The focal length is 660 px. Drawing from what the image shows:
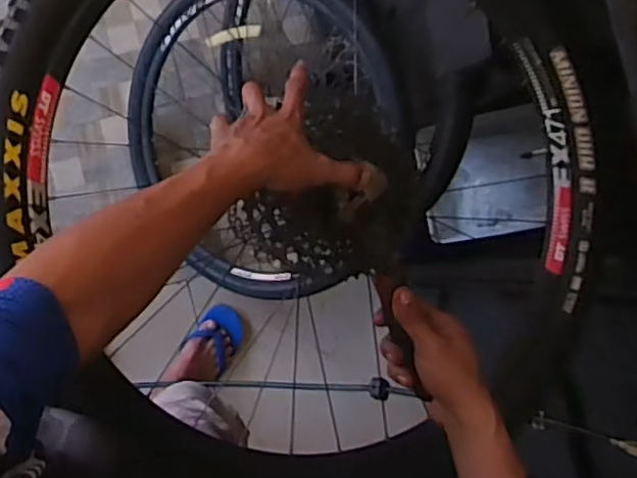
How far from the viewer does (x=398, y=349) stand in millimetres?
655

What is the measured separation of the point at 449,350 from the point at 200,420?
0.37 metres

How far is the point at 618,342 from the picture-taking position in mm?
889

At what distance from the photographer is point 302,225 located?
0.69m

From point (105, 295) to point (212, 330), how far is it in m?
1.03

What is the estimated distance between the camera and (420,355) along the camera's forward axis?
63.1cm

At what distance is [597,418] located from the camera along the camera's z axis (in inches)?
37.11

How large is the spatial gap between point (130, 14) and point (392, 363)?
111.3cm

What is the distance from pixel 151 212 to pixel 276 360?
1.01 m

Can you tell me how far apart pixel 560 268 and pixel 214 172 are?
49.2 centimetres

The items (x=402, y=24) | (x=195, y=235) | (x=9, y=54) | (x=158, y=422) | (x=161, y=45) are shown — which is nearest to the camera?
(x=195, y=235)

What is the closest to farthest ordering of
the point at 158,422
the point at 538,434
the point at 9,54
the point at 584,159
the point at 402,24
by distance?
1. the point at 9,54
2. the point at 158,422
3. the point at 584,159
4. the point at 538,434
5. the point at 402,24

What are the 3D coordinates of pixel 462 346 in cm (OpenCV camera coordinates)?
(13.0, 10.0, 63.9)

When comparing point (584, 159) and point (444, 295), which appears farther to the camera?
point (444, 295)

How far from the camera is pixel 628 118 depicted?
0.80 meters

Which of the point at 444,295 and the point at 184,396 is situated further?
the point at 444,295

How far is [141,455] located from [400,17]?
34.89 inches

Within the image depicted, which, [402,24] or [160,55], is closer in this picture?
[402,24]

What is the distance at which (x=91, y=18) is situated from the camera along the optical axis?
0.63 m

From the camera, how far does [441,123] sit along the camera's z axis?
106.8 cm

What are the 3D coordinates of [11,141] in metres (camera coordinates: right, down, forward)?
(-0.291, -0.093, 0.589)

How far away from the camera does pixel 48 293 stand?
384mm

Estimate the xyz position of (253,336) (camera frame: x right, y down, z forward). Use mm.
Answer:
(-147, 215, 1453)
